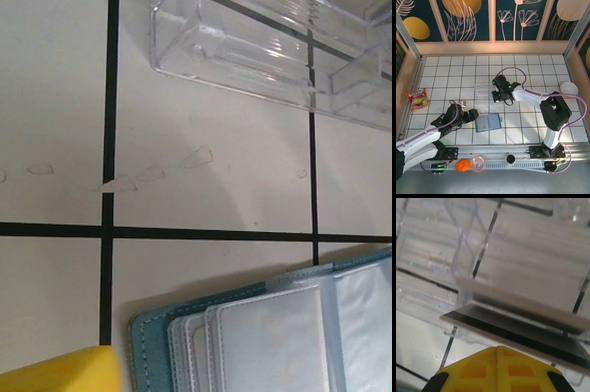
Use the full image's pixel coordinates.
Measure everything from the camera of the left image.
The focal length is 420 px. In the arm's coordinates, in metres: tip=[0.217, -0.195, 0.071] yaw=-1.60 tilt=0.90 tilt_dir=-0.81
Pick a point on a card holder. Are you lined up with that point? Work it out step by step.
Card holder: at (280, 368)
Where the gripper would land, going straight down: (144, 337)
Offset right in the image ≈ 0.055 m
Offset up in the image ≈ -0.016 m
Image right, in the arm's axes = (cos(yaw), sin(yaw)) = (cos(-1.60), sin(-1.60)) = (-0.029, -1.000)
Image up, in the arm's axes = (-sin(yaw), cos(yaw)) = (1.000, -0.029)
Move = offset right × image right + offset up × image up = 0.055 × (-0.029, -1.000) + (-0.016) × (1.000, -0.029) = (-0.018, -0.055) m
Target = tip + move = (0.217, -0.195) + (-0.018, -0.055) = (0.199, -0.250) m
Distance to move = √((-0.018)² + (-0.055)²) = 0.058 m
Lined up (within 0.02 m)? 0.058 ≥ 0.02, so no
